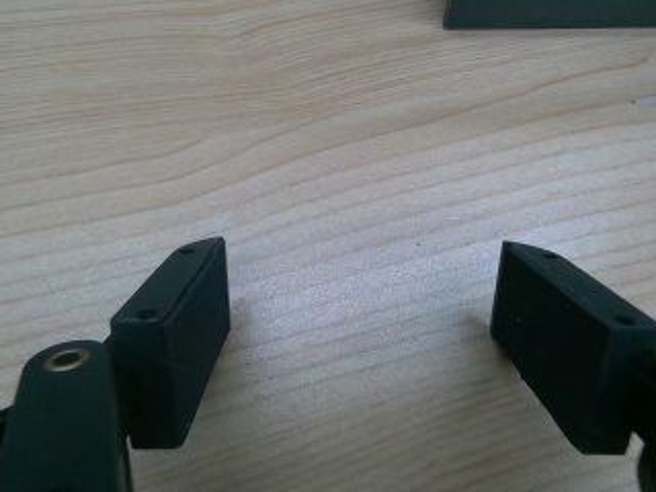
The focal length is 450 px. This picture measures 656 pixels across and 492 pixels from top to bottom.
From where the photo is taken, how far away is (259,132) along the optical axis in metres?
0.139

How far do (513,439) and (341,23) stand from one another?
0.148 meters

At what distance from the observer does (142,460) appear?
93 millimetres

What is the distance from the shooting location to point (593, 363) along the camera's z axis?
62mm

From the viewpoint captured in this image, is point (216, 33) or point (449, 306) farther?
point (216, 33)

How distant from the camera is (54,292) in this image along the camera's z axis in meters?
0.112

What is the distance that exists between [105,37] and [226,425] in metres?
0.143

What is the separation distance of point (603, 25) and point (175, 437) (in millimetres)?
196

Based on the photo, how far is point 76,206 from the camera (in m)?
0.124

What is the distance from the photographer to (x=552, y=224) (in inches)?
4.95

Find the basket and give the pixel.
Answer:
(593, 11)

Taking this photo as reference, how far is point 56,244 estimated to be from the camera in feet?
0.387

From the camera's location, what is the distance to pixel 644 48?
16.3cm

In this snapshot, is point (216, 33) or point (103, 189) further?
point (216, 33)

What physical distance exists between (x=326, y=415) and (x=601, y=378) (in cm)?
5.7

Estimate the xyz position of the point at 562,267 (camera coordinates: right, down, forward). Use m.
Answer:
(0.040, 0.004, 0.077)

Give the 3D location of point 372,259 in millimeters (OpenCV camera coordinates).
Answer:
(12, 4, 119)

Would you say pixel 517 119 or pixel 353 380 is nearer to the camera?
pixel 353 380
